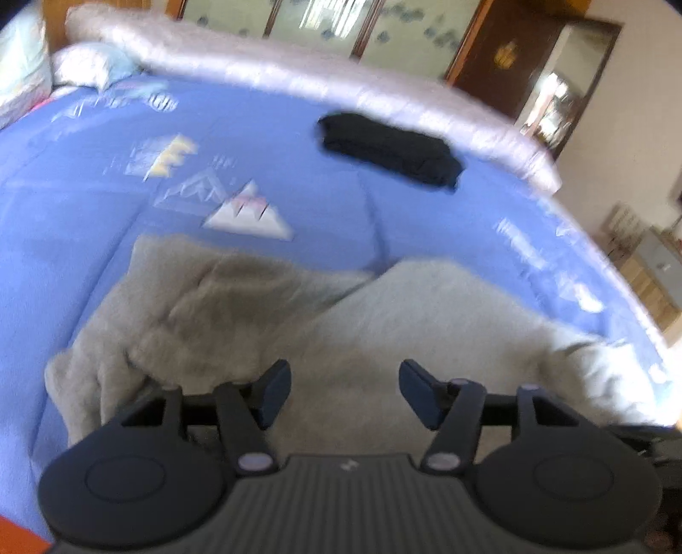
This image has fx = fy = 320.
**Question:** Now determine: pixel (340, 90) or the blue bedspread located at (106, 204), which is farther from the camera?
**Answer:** Pixel (340, 90) is further away.

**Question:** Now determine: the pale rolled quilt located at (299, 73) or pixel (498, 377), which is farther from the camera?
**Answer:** The pale rolled quilt located at (299, 73) is further away.

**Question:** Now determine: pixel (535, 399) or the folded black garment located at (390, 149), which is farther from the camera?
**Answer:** The folded black garment located at (390, 149) is further away.

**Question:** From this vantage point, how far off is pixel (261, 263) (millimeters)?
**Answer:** It's roughly 190 millimeters from the lens.

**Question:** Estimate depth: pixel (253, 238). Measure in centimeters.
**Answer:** Close to 27.0 centimeters.

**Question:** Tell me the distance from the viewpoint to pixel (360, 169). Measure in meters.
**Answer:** The depth is 0.465 meters.

